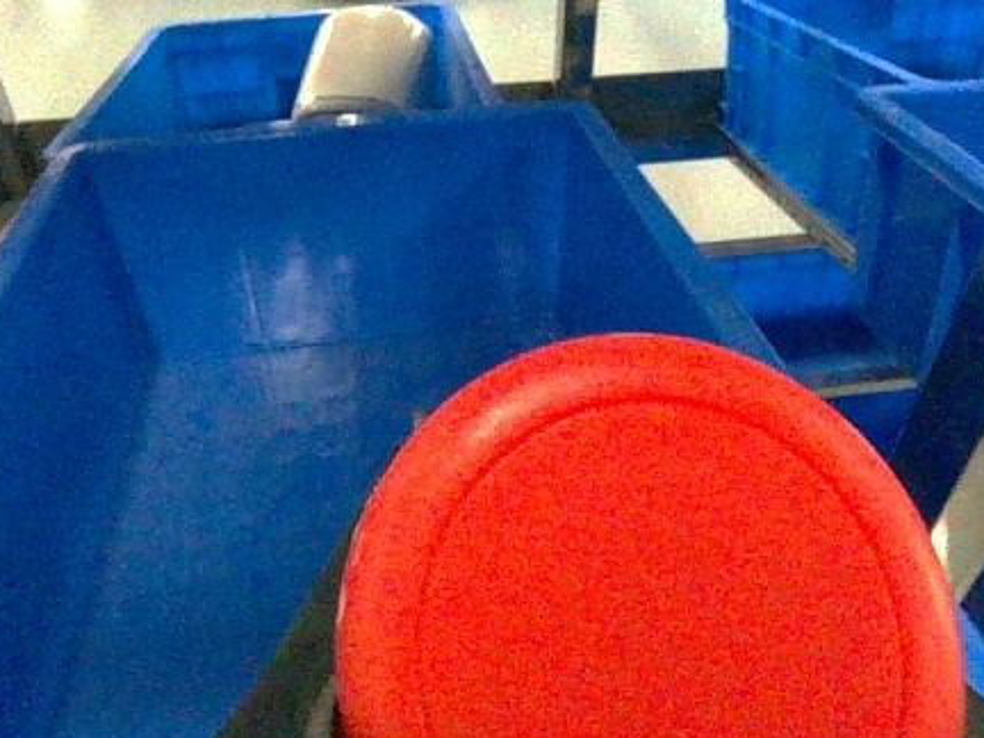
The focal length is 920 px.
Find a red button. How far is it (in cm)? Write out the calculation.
Location: (643, 575)
Edges: (349, 568), (939, 568)
Size in the image = 939 − 349 = 590 px
Physical size ≈ 4.1 cm
Distance from the camera = focal length × physical size ÷ size in the image = 920 × 4.1 ÷ 590 = 6.4 cm
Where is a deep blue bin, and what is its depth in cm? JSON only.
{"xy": [217, 74], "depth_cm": 103.1}
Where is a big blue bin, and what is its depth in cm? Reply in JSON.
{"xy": [89, 518], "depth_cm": 52.2}
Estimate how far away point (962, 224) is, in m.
0.554
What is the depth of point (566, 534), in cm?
6.2
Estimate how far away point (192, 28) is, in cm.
101.2
